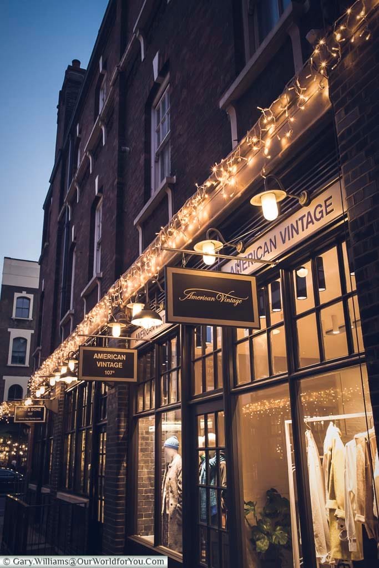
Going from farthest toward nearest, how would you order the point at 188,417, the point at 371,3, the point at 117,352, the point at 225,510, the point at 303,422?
1. the point at 117,352
2. the point at 188,417
3. the point at 225,510
4. the point at 303,422
5. the point at 371,3

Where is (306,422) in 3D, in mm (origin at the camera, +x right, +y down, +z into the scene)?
(1201, 1420, 5289)

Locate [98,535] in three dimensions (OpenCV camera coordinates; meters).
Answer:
(-1.73, 4.78, 9.79)

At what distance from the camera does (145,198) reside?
9281mm

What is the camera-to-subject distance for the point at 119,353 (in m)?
8.21

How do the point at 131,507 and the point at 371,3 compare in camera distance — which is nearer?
the point at 371,3

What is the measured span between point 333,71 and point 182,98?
421cm

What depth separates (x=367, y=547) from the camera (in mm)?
4672

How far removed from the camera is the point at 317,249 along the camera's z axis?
15.1 feet

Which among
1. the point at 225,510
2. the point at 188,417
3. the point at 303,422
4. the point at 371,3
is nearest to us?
the point at 371,3

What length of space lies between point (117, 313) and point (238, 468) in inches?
184

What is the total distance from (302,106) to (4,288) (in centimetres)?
3744

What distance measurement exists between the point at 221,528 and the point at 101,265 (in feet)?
23.0

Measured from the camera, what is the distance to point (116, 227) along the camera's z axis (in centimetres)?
1032

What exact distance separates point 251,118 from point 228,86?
905 mm

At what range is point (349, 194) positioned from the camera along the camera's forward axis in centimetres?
367

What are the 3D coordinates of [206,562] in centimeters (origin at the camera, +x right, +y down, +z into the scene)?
(19, 313, 579)

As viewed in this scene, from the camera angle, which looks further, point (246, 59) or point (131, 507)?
point (131, 507)

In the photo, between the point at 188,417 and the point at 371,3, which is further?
the point at 188,417

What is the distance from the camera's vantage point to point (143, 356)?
8.95 metres

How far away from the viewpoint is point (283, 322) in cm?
496

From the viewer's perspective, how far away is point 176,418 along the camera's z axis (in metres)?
7.10

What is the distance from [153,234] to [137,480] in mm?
4016
